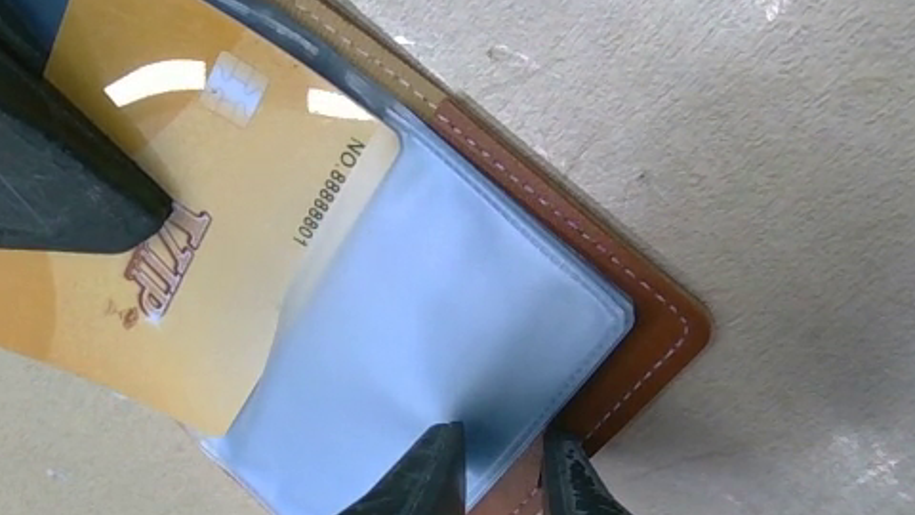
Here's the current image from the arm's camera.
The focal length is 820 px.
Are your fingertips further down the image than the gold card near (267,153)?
Yes.
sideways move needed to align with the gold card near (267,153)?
0.039 m to the left.
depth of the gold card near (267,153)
Approx. 0.138 m.
